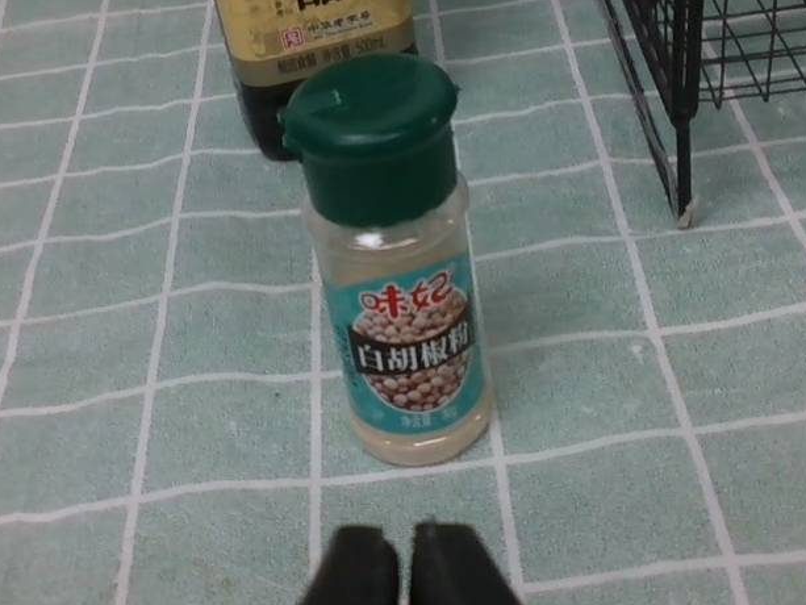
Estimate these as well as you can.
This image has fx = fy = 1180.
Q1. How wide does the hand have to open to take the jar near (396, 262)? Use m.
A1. 0.03 m

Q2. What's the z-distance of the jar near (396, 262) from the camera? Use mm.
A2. 267 mm

